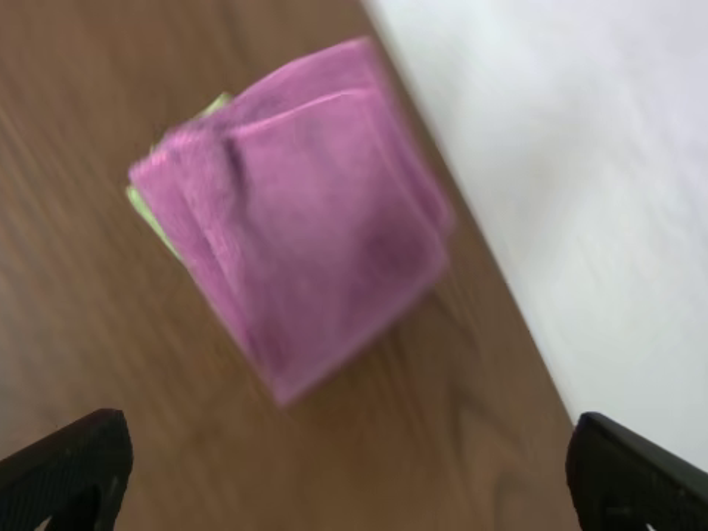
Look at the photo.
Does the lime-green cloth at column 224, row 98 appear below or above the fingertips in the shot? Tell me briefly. The lime-green cloth at column 224, row 98 appears above the fingertips in the shot.
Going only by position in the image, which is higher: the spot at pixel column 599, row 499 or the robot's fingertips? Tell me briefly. The robot's fingertips are higher in the image.
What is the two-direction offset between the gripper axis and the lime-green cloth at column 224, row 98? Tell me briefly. Shift 8.4 cm left and 3.1 cm up.
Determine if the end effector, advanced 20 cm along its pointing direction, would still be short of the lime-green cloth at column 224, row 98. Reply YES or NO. YES
